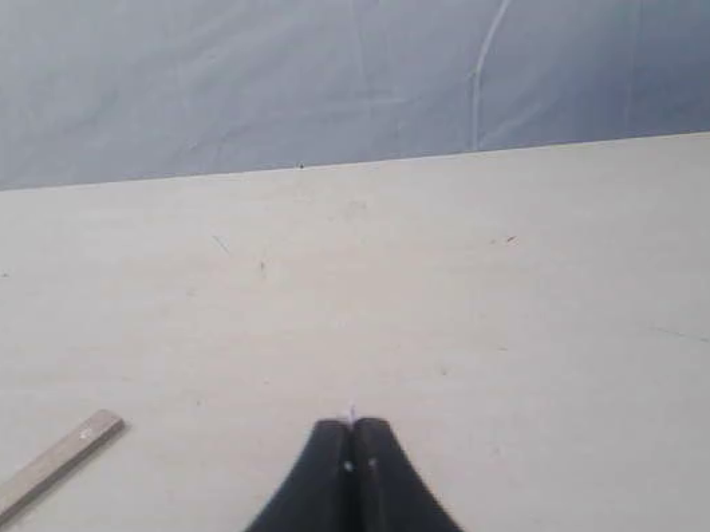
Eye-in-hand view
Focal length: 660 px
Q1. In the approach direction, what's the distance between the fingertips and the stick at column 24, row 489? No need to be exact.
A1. ~19 cm

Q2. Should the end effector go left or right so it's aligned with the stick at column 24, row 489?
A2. Left

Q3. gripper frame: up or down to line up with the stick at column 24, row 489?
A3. Down

